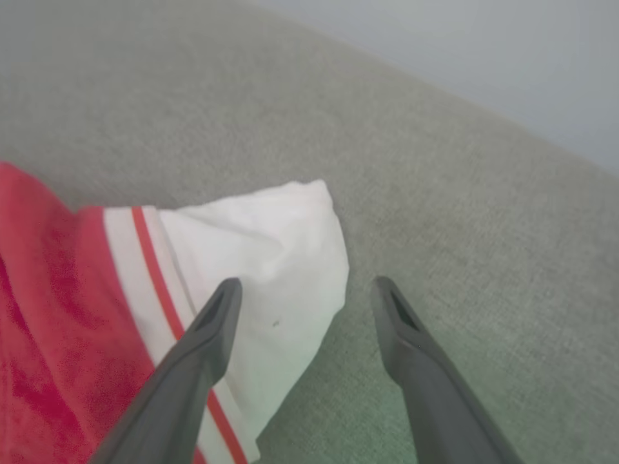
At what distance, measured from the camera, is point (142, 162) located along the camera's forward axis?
0.213 meters

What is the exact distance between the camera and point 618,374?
0.156 m

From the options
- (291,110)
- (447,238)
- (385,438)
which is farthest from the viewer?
(291,110)

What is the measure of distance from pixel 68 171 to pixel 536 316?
0.989ft

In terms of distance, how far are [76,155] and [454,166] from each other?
0.870 ft

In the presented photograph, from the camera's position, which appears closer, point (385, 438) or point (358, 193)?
point (385, 438)

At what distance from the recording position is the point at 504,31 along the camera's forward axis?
0.286 m

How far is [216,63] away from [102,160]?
0.417ft

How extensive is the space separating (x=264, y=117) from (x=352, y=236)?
116 millimetres

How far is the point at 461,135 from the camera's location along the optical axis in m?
0.237

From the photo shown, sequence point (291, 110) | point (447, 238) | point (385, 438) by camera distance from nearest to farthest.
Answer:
1. point (385, 438)
2. point (447, 238)
3. point (291, 110)

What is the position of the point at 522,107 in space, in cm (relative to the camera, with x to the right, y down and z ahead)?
(21.6, -12.7, 32.6)

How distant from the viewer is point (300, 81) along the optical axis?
259 mm

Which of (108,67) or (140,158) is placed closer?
(140,158)

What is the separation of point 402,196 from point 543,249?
0.086 meters

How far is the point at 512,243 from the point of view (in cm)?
18.9

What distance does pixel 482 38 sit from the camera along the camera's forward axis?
0.300m

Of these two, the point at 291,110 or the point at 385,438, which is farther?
the point at 291,110

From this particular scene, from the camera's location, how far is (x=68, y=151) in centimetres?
22.3

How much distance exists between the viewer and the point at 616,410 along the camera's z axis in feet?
0.484

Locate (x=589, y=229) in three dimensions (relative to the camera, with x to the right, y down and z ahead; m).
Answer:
(0.174, -0.002, 0.200)

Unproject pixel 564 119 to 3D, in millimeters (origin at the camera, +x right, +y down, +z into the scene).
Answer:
(248, -110, 312)

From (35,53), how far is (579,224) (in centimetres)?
48.1
